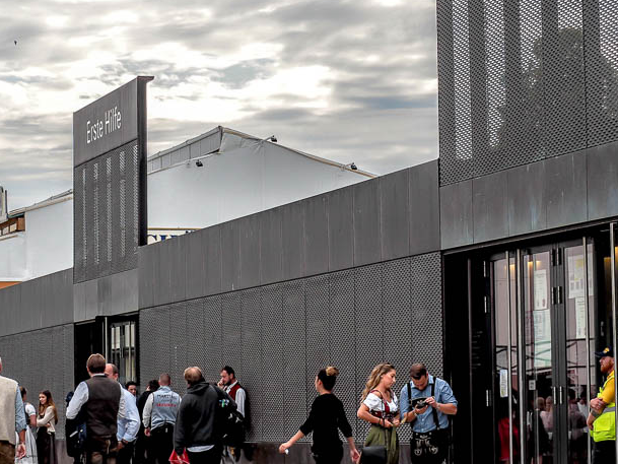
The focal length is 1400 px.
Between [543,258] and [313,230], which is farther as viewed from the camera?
[313,230]

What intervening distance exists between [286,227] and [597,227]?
22.3 feet

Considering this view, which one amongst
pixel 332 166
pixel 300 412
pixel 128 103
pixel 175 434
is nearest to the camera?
pixel 175 434

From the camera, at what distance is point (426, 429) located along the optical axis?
1360cm

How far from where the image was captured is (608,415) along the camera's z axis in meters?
13.1

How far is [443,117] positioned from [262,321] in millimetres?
5502

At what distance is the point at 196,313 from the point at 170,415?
8.84ft

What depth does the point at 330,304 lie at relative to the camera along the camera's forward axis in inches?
730

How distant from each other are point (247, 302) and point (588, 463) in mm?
8071

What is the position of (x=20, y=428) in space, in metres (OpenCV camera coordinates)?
(-2.81, 1.92, 13.61)

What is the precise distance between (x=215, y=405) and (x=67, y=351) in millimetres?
12972

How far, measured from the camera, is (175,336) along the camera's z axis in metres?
23.5

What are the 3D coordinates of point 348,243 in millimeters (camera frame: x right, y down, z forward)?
(513, 145, 18147)

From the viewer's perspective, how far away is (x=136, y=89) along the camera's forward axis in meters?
24.9

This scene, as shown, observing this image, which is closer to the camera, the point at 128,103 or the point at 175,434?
the point at 175,434

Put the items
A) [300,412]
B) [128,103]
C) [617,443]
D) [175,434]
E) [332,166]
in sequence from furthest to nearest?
[332,166] → [128,103] → [300,412] → [175,434] → [617,443]

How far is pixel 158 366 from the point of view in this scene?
946 inches

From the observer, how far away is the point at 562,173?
1408 centimetres

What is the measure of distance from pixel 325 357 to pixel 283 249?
6.47ft

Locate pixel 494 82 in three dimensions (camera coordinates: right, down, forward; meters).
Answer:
(2.03, -1.63, 15.30)

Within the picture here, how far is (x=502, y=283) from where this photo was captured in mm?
15287

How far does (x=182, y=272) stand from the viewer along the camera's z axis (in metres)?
23.3

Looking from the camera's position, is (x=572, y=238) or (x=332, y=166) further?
(x=332, y=166)
